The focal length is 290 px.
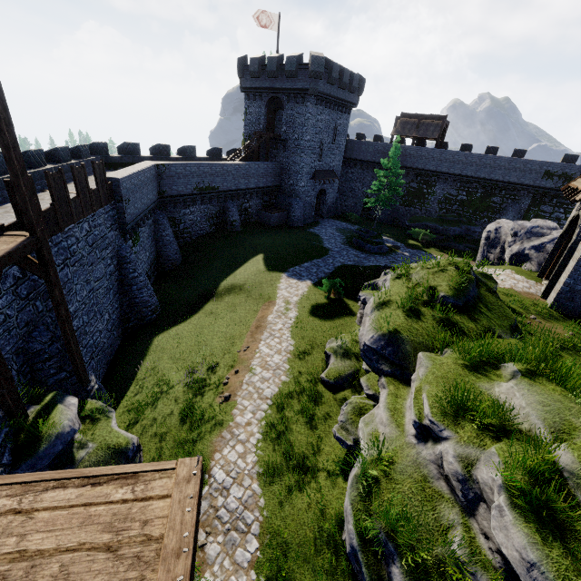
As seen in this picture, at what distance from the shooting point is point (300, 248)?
28.4m

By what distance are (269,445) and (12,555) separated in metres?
7.99

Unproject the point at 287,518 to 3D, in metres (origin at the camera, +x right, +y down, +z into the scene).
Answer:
(-0.09, 6.48, 8.25)

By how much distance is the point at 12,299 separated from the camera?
9078mm

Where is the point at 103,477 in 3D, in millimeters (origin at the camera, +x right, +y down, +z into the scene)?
(-2308, 2319, 3594)

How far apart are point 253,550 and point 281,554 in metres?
0.76

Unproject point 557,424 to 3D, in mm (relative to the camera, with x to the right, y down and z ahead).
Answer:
(5008, 2508, 5441)

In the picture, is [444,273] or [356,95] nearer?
[444,273]

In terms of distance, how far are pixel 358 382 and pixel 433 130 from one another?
125 feet

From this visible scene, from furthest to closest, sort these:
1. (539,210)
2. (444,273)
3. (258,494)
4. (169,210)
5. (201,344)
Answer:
(539,210) > (169,210) > (201,344) > (444,273) > (258,494)

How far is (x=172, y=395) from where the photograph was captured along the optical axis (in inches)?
507

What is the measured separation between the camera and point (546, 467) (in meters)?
4.93

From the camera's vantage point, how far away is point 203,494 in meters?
8.95

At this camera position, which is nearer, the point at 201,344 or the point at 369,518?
the point at 369,518

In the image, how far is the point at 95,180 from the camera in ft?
46.8

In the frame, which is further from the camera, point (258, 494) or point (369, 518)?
point (258, 494)

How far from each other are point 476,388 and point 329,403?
628 centimetres

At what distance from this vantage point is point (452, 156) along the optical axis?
36375mm

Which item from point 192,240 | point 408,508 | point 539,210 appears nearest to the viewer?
point 408,508

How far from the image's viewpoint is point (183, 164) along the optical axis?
24.9 metres

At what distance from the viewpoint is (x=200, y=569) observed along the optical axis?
7535 mm

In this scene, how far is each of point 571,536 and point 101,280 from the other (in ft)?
59.4

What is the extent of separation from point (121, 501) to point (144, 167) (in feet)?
71.5
